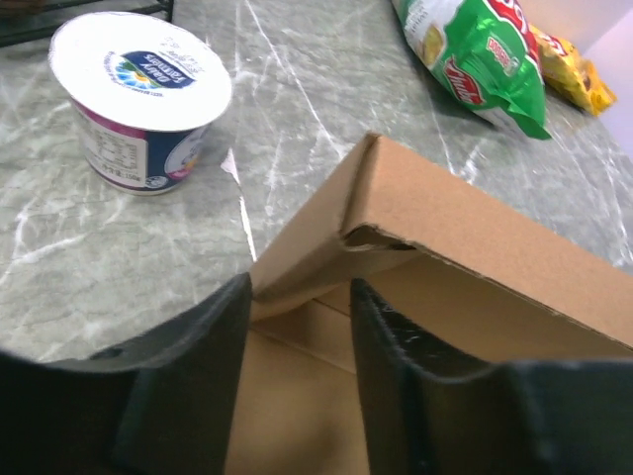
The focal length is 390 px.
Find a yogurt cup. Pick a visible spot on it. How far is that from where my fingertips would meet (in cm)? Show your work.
Where the fingertips would meet: pixel (299, 286), depth ≈ 14.9 cm
Yogurt cup: pixel (139, 89), depth ≈ 16.3 cm
Forward = object depth − fingertip depth = 16.3 − 14.9 = 1.4 cm
Right of the fingertips ≈ -6.8 cm
Down from the fingertips ≈ -8.1 cm
Total distance = √(forward² + right² + down²) = √(1.4² + (-6.8)² + (-8.1)²) = 10.7 cm
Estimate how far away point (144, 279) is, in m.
0.188
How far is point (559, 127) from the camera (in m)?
0.505
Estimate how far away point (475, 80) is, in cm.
33.5
